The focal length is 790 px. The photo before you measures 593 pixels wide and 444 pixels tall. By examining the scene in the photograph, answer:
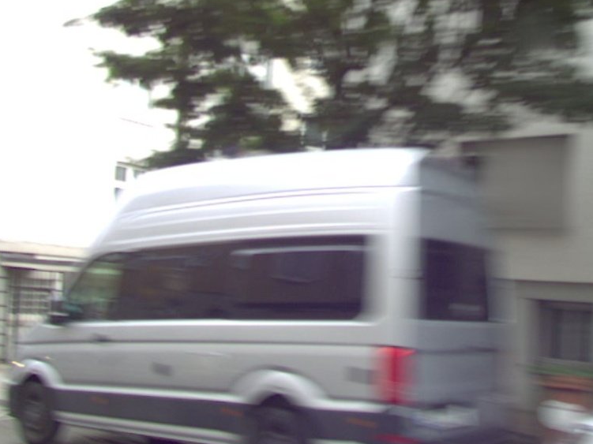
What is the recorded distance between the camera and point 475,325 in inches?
255

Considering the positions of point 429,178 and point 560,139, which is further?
point 560,139

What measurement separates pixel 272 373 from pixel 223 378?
55 centimetres

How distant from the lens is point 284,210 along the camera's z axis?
6824 mm

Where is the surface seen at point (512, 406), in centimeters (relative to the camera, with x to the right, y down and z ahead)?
(196, 162, 693)

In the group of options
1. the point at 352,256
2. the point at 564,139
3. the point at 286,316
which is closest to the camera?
the point at 352,256

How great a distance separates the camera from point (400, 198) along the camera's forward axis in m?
6.10

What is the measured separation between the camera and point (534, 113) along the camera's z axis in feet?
27.1

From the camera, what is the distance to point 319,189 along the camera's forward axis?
262 inches

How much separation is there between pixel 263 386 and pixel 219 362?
1.83ft

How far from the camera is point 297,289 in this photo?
655 cm

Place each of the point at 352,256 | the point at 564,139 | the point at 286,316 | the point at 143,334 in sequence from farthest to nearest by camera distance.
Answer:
the point at 564,139 > the point at 143,334 > the point at 286,316 > the point at 352,256

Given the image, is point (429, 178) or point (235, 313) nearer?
point (429, 178)

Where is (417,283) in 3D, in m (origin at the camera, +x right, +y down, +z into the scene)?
(0.92, 0.45, 5.85)

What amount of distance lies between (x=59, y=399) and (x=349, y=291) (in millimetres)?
3978

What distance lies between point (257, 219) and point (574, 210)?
21.4 feet

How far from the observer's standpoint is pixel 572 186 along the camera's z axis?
40.1ft

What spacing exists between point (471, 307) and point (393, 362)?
37.7 inches

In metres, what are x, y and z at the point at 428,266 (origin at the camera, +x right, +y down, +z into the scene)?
(1.02, 0.34, 6.01)

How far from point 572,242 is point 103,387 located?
7.25 meters

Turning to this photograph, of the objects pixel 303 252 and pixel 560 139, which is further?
pixel 560 139

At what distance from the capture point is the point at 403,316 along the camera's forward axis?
5.84 metres

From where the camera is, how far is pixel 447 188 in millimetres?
6339
